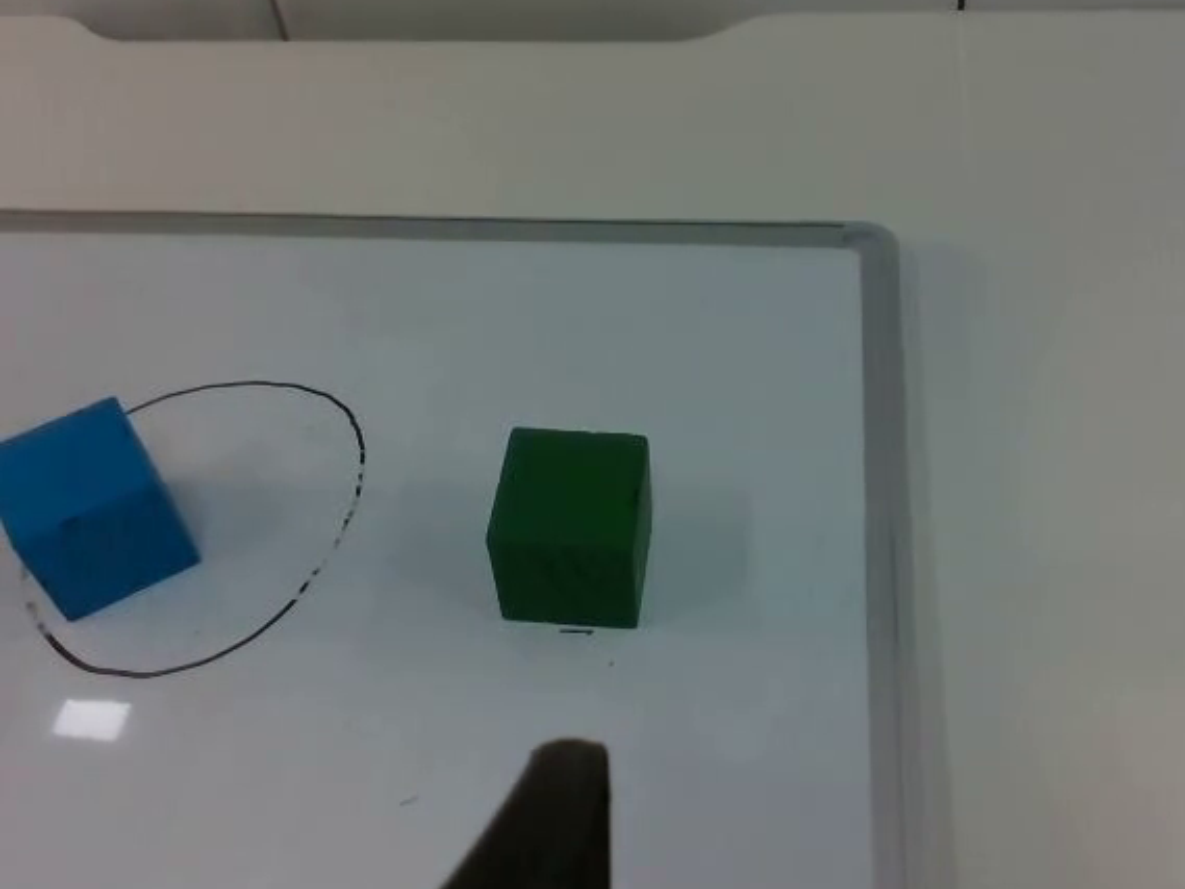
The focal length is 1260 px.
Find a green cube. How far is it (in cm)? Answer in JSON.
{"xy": [571, 517], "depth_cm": 41.5}
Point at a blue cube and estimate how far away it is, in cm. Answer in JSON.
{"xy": [90, 517], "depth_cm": 43.1}
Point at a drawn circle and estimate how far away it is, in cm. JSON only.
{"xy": [242, 523], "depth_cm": 48.6}
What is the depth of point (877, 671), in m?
0.430
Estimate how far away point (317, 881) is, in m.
0.392
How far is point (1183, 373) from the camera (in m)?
0.517
